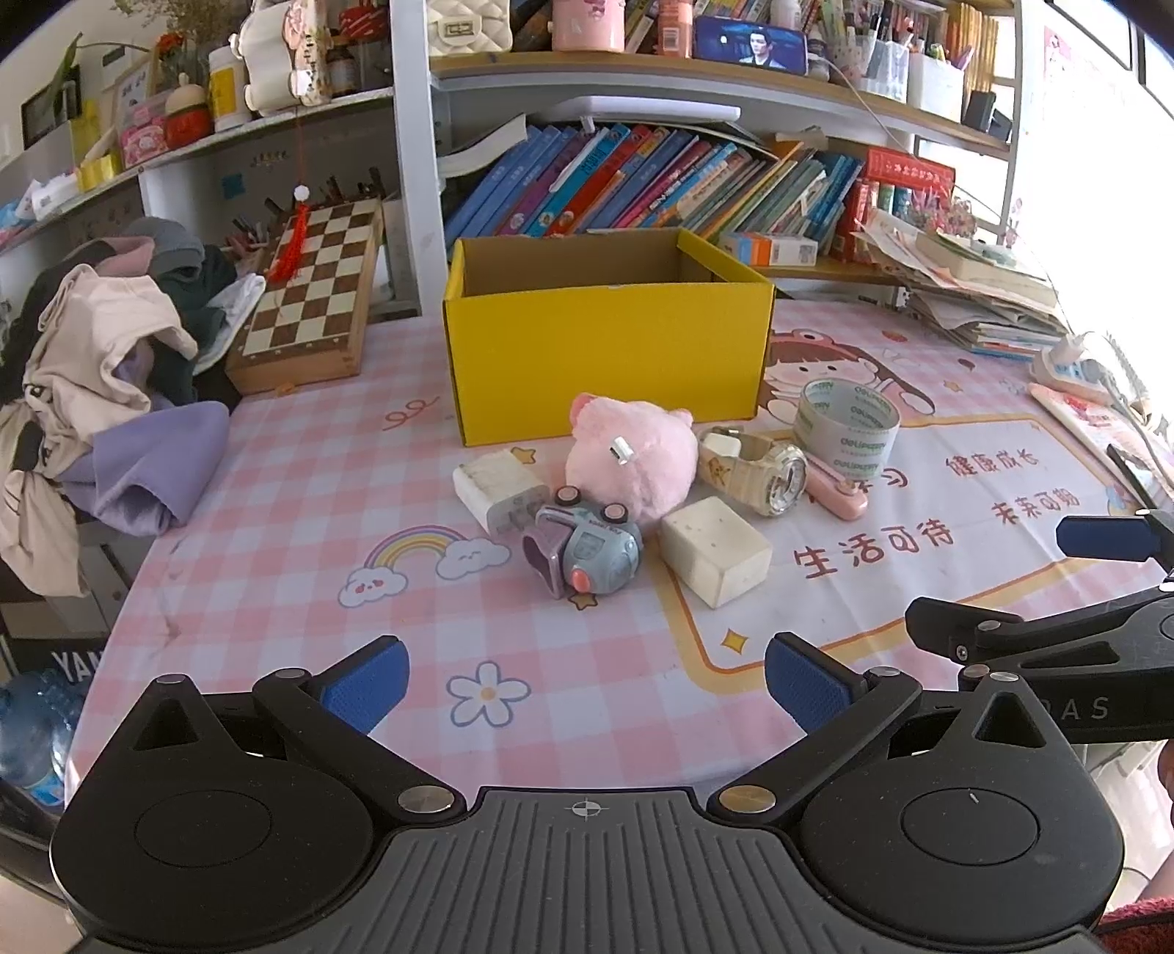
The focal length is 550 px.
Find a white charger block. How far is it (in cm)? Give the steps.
Location: (500, 487)
Endpoints: (472, 514), (530, 466)
Size in the image = sqrt((530 - 472)^2 + (514 - 466)^2) = 75 px
Actual size ≈ 4.7 cm
Distance from the camera = focal length * actual size / size in the image = 550 * 4.7 / 75 = 34.5 cm
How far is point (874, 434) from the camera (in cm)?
34.7
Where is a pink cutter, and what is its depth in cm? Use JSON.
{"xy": [837, 495], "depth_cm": 33.6}
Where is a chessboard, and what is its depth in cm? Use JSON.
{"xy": [311, 293], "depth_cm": 50.2}
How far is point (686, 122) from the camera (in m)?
0.593
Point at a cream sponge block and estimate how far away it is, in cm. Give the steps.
Location: (715, 550)
Endpoints: (672, 512), (753, 587)
Size in the image = sqrt((753 - 672)^2 + (587 - 512)^2) = 110 px
Actual size ≈ 6.1 cm
Distance from the camera = focal length * actual size / size in the image = 550 * 6.1 / 110 = 30.5 cm
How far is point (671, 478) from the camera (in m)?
0.294
